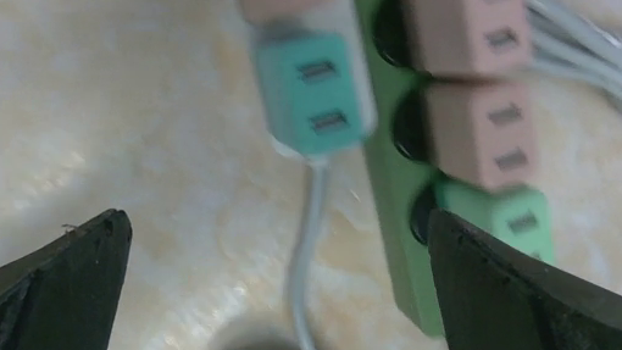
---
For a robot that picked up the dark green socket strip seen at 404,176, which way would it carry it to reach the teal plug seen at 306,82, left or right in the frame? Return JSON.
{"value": "left"}
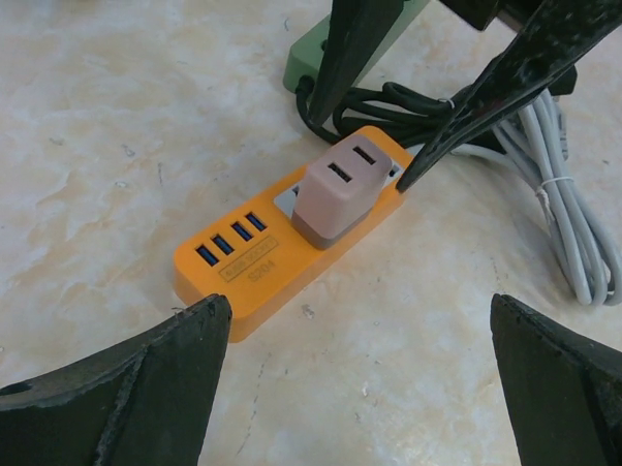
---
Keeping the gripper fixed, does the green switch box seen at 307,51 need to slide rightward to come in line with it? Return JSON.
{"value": true}
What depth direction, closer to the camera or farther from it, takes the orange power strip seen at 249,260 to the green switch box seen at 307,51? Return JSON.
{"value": "farther"}
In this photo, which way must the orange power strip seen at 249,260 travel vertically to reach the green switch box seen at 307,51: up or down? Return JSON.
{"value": "up"}
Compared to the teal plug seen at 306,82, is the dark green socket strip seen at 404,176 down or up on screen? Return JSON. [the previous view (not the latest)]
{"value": "down"}
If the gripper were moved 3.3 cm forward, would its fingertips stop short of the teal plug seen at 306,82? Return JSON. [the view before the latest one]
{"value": true}
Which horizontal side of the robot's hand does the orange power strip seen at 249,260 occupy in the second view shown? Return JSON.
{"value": "left"}
